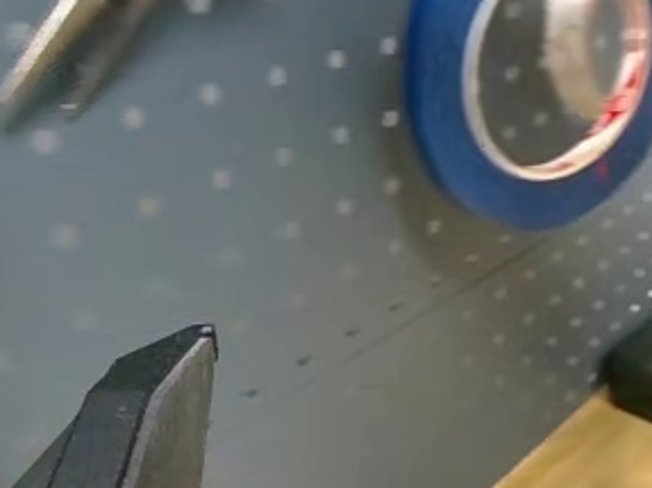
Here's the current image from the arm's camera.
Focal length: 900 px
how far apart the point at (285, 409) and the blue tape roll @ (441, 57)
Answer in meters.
0.131 m

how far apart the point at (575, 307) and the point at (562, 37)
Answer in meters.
0.166 m

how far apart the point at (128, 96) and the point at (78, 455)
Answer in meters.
0.155 m

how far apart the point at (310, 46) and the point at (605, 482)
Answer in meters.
0.311 m

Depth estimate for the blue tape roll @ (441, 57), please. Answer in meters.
0.305 m

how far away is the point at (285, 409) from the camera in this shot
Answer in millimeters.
309 mm

